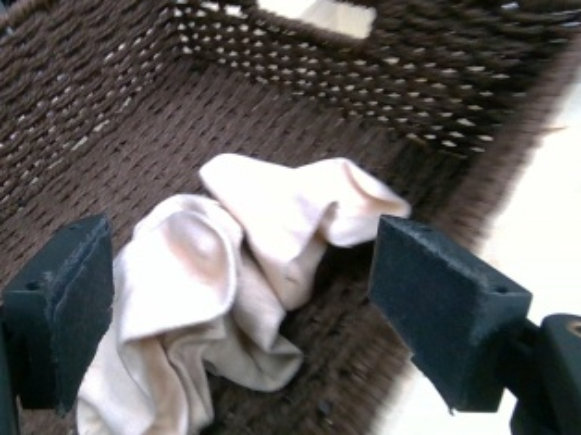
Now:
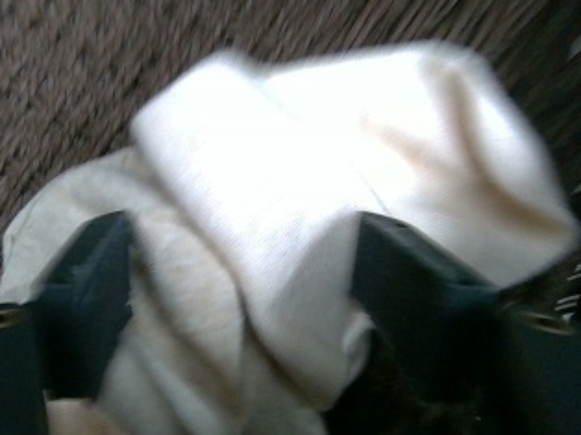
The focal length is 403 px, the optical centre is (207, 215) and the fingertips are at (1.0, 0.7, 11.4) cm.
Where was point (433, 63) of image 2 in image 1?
[338, 162]
